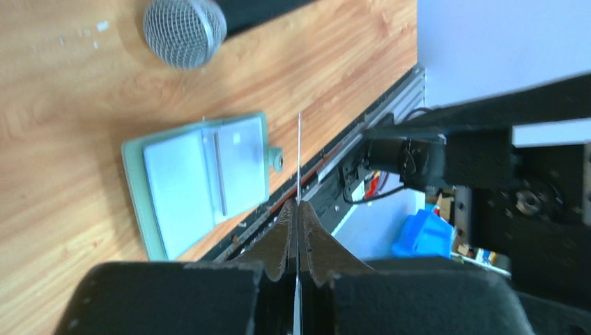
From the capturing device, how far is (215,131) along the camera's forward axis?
0.269 metres

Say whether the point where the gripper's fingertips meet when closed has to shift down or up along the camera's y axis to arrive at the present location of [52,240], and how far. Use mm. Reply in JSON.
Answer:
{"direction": "down", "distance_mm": 29}

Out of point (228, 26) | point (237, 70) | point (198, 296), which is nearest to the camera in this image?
point (198, 296)

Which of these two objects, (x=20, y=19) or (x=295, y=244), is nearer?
(x=295, y=244)

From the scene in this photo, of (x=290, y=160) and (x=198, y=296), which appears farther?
(x=290, y=160)

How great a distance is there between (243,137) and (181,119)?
0.206ft

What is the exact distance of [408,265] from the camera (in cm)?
20.0

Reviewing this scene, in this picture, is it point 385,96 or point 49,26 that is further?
point 385,96

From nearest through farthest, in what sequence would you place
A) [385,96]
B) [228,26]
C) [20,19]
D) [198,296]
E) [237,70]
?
[198,296], [20,19], [228,26], [237,70], [385,96]

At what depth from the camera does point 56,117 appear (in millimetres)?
186

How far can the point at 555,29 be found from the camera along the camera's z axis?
20.97 inches

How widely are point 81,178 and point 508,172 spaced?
281 millimetres

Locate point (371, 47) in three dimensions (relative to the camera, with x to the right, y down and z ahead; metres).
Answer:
(0.115, -0.198, 0.486)

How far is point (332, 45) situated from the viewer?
1.315ft

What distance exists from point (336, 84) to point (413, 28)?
0.299 meters

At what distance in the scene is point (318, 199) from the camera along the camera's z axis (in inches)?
17.73

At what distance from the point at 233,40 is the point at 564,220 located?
28.1 centimetres

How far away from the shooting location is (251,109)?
1.025 feet

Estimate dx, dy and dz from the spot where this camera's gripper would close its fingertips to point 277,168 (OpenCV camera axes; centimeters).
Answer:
(-2.5, -2.0, 19.1)

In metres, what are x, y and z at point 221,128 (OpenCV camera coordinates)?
(-0.072, -0.038, 0.273)

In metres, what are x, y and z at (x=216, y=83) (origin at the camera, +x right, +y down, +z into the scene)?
(-0.077, -0.079, 0.272)

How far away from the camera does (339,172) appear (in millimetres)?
483

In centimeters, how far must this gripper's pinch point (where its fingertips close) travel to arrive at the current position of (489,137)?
13.9

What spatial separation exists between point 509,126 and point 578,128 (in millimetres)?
594

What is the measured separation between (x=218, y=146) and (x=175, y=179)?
0.167 feet

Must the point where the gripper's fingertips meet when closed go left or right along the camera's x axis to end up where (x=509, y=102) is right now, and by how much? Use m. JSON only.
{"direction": "right", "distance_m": 0.117}

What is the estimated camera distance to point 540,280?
0.564ft
